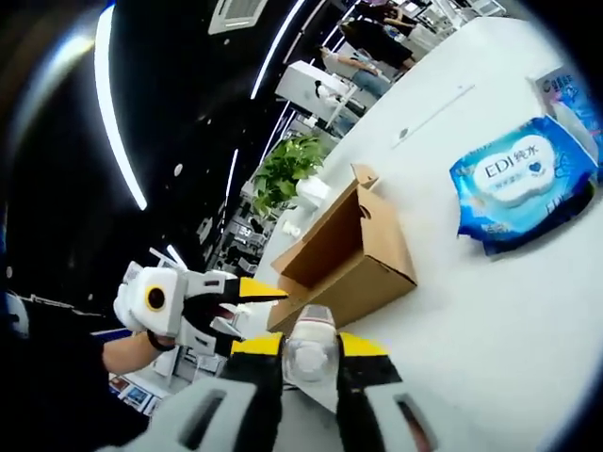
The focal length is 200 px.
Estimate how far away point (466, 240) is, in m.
0.17
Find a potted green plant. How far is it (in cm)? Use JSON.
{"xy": [296, 157], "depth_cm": 67.0}
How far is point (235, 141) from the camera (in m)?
4.22
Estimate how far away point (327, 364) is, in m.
0.08
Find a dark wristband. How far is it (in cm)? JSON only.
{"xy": [152, 336], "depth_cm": 20.8}
